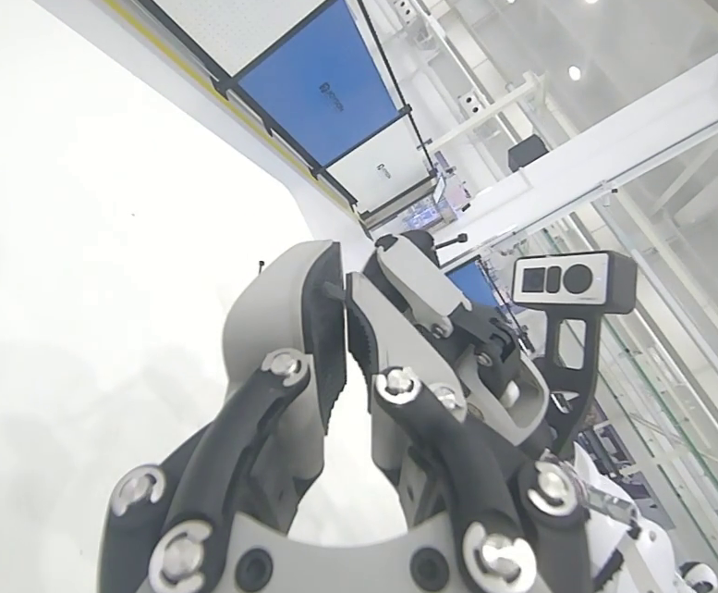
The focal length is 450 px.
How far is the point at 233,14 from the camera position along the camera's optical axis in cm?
194.7

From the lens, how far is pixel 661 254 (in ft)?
14.33

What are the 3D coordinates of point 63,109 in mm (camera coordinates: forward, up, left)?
(313, 150, 237)

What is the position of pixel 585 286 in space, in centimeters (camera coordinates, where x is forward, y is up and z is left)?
(25.1, 0.7, -13.2)

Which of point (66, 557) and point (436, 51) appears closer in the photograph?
point (66, 557)

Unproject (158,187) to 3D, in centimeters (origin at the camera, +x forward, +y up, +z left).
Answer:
(38.7, 10.5, 19.3)

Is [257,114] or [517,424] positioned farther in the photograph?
[257,114]

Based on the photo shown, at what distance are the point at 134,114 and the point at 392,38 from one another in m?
5.60

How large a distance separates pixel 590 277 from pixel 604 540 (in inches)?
5.39

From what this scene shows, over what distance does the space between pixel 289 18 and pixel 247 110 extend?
63.9 centimetres

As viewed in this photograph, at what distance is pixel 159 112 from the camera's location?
1.488 ft

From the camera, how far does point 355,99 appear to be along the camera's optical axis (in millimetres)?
2817

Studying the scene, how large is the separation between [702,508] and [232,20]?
6346mm

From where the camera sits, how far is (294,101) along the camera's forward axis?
2.62 metres

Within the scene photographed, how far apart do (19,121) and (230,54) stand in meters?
2.25

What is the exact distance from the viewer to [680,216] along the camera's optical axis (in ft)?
13.31

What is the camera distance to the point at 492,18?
16.032ft

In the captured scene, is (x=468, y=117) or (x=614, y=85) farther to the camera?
(x=468, y=117)

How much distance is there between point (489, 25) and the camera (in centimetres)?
489.4

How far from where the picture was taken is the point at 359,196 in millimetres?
4011

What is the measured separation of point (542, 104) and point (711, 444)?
13.360ft

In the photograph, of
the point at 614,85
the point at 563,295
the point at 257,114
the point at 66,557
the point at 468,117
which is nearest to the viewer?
the point at 66,557

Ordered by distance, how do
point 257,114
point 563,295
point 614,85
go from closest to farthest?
point 563,295
point 257,114
point 614,85
